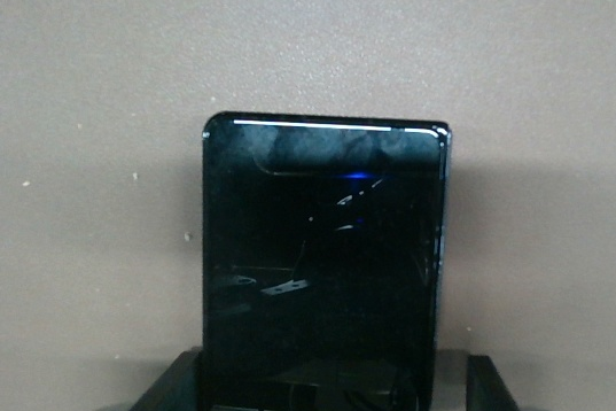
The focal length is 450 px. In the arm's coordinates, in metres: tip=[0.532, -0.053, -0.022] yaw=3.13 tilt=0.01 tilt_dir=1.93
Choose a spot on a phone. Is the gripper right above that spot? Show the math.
Phone: pixel (325, 207)
Spot straight below the gripper: (340, 365)
Offset right in the picture ≈ -0.002 m
Offset up in the picture ≈ 0.063 m
Picture right, in the arm's axes = (cos(yaw), sin(yaw)) = (cos(3.13), sin(3.13)) = (-1.000, 0.012)
Picture up, in the arm's axes = (-sin(yaw), cos(yaw)) = (-0.012, -1.000)
Move = offset right * picture right + offset up * picture up = -0.002 * (-1.000, 0.012) + 0.063 * (-0.012, -1.000) = (0.001, -0.063) m
Goal = tip + move = (0.532, -0.053) + (0.001, -0.063) = (0.533, -0.116) m
Length of the move = sqrt(0.001^2 + (-0.063)^2) = 0.063 m
Lined up (within 0.02 m)? 0.063 >= 0.02, so no
